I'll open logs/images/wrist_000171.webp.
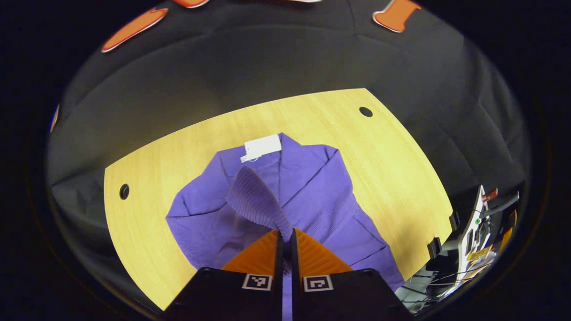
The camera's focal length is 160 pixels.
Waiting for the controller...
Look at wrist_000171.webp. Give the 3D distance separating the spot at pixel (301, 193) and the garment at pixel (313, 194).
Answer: approx. 0.027 m
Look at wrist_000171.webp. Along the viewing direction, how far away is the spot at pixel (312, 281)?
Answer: approx. 0.058 m
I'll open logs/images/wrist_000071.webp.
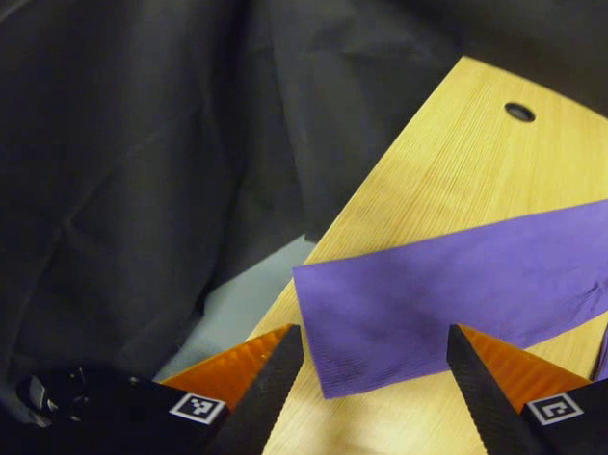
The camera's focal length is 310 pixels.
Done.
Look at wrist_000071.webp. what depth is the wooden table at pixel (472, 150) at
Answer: approx. 0.330 m
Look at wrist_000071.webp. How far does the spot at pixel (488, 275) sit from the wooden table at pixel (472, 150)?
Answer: approx. 0.190 m
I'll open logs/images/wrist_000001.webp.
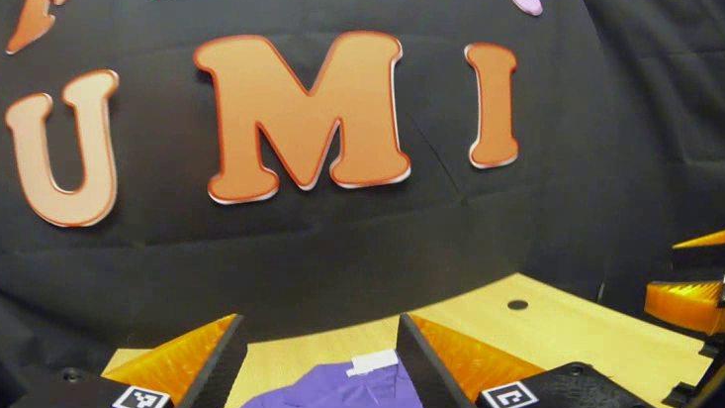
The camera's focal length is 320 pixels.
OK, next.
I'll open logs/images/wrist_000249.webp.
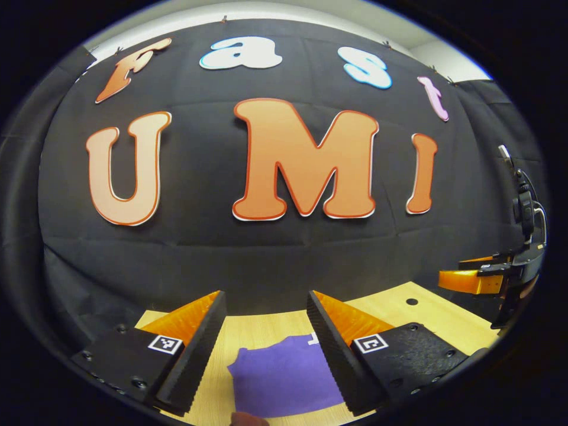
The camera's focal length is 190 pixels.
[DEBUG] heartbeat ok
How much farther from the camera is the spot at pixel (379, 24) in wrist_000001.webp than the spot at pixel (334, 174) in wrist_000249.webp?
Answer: 0.083 m
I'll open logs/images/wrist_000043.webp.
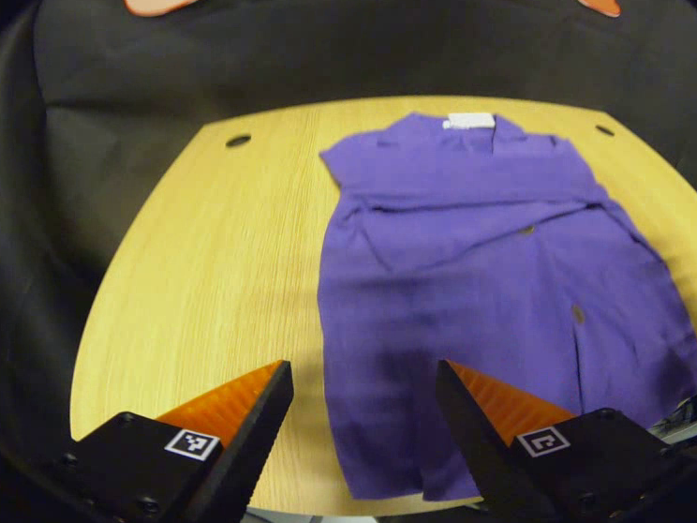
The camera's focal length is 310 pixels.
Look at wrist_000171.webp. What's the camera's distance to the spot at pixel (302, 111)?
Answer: approx. 0.493 m
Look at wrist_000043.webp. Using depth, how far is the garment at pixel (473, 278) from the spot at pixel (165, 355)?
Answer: approx. 0.302 m
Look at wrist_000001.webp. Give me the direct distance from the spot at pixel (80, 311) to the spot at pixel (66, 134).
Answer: approx. 0.469 m
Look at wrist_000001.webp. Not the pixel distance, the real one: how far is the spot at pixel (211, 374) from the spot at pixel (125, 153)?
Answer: approx. 0.546 m
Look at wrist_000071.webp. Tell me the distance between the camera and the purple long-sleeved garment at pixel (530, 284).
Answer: approx. 0.227 m
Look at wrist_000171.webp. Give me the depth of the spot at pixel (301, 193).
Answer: approx. 0.362 m
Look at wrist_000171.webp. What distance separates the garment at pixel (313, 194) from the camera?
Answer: approx. 0.361 m
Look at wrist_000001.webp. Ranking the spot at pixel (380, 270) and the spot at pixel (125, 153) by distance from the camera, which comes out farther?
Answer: the spot at pixel (380, 270)
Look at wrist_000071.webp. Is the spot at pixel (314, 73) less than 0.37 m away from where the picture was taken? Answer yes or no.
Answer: no
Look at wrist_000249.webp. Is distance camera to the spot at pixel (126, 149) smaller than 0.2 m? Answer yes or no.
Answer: no
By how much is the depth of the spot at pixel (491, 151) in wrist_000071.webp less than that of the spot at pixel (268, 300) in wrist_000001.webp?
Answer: 0.284 m
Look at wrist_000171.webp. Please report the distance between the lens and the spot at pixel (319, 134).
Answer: approx. 0.456 m
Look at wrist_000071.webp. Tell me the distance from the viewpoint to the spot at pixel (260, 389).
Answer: approx. 0.099 m
